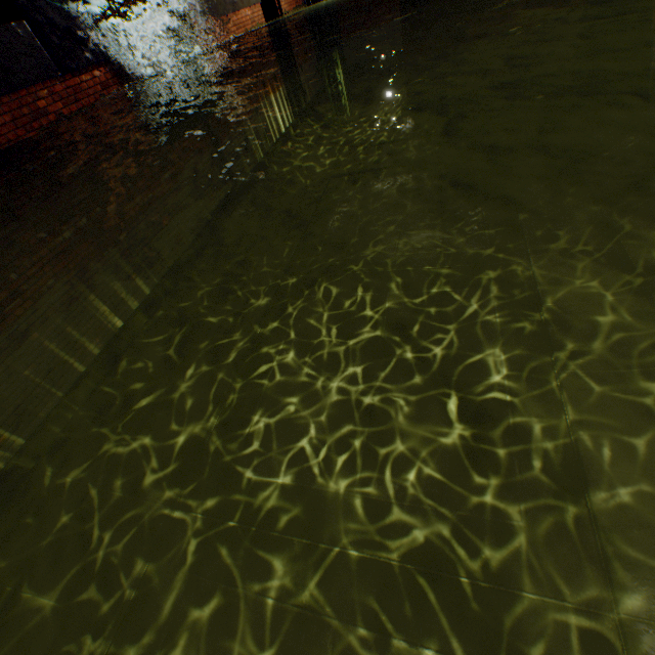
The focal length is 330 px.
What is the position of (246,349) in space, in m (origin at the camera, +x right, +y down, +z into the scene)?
(-1.56, 0.42, 6.28)

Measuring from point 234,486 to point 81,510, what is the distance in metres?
2.17

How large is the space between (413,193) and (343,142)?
5222mm

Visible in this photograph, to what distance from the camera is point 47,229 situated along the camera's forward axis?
5.25m

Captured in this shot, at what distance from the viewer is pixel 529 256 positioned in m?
5.93

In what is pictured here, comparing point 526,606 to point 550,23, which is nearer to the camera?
point 526,606

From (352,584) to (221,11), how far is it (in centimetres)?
1338

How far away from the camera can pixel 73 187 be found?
221 inches

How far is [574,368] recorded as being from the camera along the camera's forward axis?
4312 millimetres

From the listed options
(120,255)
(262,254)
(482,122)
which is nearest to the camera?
(120,255)

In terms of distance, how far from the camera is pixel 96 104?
5988 mm

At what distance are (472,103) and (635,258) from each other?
7886mm

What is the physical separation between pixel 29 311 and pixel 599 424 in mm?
7938

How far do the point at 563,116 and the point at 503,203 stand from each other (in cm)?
368

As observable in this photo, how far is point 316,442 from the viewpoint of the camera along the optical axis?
4.89 m

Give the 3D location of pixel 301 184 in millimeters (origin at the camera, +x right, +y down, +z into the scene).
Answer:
(-853, -4666, 10703)

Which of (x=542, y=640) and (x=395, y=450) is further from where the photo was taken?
(x=395, y=450)

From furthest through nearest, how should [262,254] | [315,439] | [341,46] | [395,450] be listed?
1. [341,46]
2. [262,254]
3. [315,439]
4. [395,450]

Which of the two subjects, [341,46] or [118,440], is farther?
[341,46]

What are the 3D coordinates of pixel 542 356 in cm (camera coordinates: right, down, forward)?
(307, 42, 467)

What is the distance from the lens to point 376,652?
3.18 meters

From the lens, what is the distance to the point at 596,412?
389 cm

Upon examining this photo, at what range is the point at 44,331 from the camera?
5.21 metres
